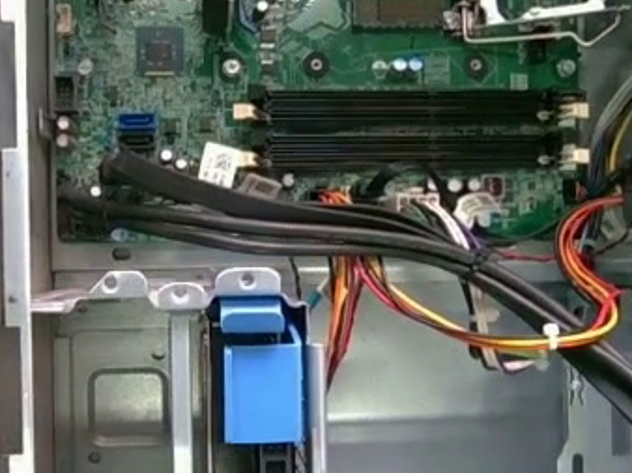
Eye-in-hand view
Depth of the surface at column 307, row 273 from the viewer (centimetres)?
Approx. 29.2cm.
which of the surface at column 393, row 251 and the surface at column 272, row 55 does the camera see from farther away
The surface at column 272, row 55.
Estimate the true distance between the surface at column 70, row 28 and the surface at column 210, row 348. Measure in centimetres.
Approx. 18.9cm.
